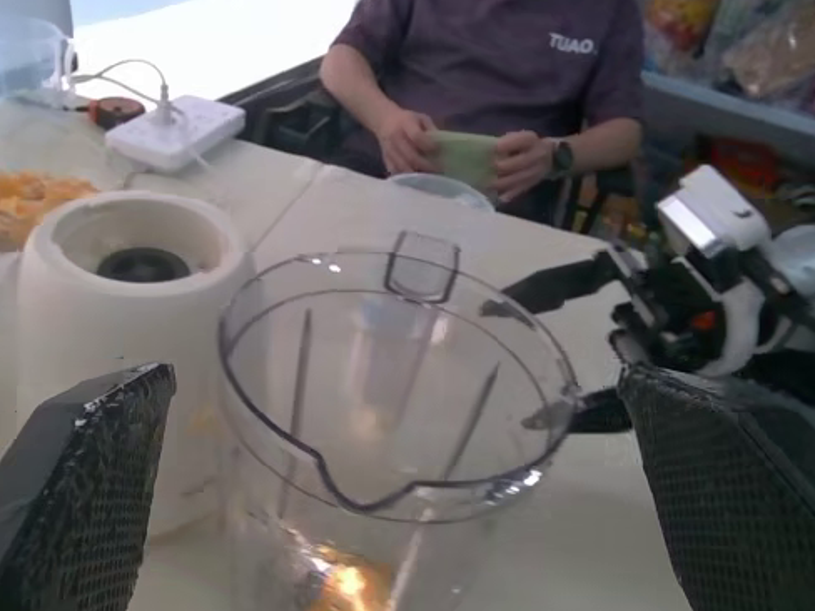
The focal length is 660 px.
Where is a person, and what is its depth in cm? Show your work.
Position in the image: (505, 40)
Edges: (321, 77), (640, 77)
Apparent size = 640 - 321 = 319 px
True size ≈ 53.6 cm
Depth = focal length · true size / apparent size = 660 · 53.6 / 319 = 110.9 cm
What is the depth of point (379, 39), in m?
1.098
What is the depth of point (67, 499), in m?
0.065
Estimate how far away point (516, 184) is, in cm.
95.1
